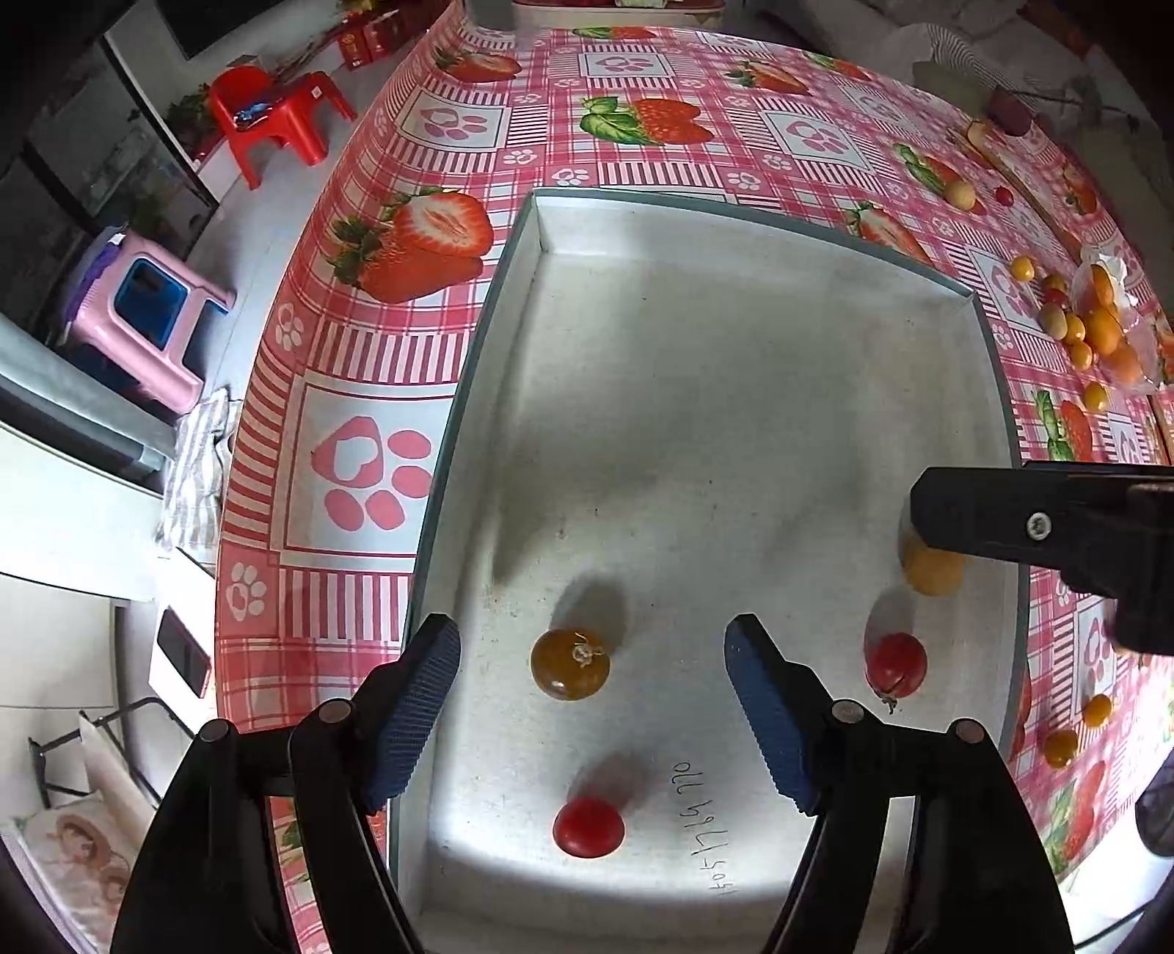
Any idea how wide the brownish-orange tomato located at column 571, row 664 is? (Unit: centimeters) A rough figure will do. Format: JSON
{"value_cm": 2}
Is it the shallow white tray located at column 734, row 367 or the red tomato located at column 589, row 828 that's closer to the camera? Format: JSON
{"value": "red tomato"}
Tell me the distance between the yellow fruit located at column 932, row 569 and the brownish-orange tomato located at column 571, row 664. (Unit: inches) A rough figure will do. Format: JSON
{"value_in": 5}
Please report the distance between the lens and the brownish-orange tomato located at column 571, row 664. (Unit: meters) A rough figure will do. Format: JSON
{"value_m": 0.12}
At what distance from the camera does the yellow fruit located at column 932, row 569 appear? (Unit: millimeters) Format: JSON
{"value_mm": 130}
